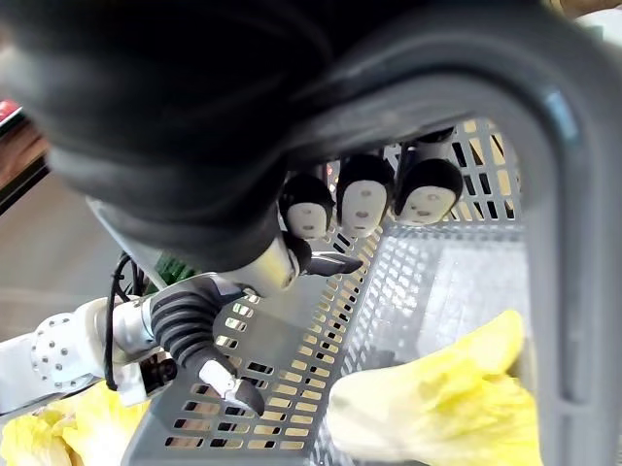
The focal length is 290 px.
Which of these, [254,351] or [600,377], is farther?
[254,351]

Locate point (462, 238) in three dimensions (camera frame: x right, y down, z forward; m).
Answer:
(0.174, -0.007, 0.323)

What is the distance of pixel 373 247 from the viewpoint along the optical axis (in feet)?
1.230

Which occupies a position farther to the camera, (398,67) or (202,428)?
(202,428)

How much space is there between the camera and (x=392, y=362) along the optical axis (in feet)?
1.023

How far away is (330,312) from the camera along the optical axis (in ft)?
1.091

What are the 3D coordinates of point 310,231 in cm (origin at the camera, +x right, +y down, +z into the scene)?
(0.3, -0.5, 11.0)

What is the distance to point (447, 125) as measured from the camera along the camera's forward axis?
0.061 m

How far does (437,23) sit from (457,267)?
308 millimetres

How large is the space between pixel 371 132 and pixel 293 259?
63 millimetres

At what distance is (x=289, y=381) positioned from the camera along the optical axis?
30.0 centimetres

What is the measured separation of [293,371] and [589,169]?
0.300 metres

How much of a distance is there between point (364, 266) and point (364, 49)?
1.074ft

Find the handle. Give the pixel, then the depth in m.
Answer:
(549,291), 0.056 m

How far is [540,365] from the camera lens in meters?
0.063

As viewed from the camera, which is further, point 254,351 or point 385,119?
point 254,351

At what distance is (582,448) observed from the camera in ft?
0.179

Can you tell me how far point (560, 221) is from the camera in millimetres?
51
